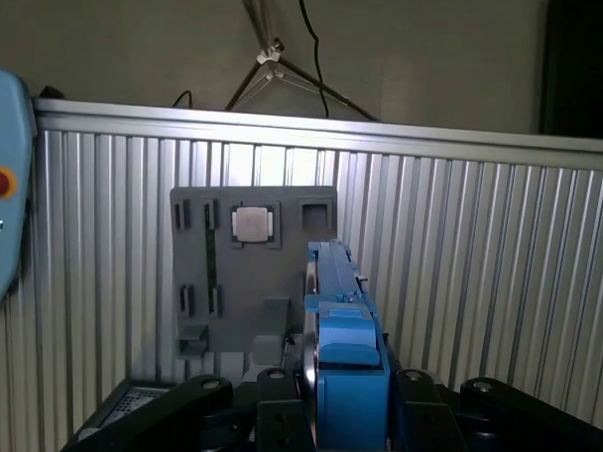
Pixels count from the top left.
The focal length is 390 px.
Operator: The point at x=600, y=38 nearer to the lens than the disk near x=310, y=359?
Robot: No
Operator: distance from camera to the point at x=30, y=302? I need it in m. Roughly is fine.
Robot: Around 0.51 metres
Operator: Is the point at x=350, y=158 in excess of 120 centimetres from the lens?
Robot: No
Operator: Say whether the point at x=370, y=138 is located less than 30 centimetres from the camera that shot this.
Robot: No
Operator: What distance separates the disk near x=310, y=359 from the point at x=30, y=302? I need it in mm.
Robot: Around 523 millimetres
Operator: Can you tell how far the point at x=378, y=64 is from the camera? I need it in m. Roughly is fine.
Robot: Around 1.28 metres
